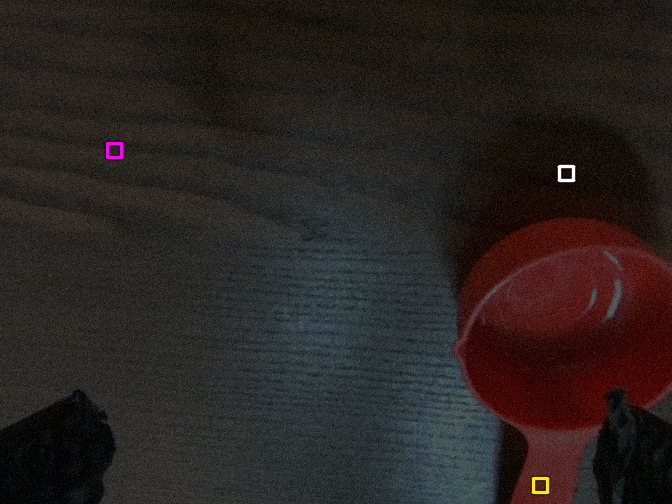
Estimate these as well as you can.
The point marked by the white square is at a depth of 153 mm.
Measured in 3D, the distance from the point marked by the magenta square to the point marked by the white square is 138 mm.
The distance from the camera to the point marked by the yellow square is 172 mm.
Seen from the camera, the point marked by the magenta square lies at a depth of 165 mm.
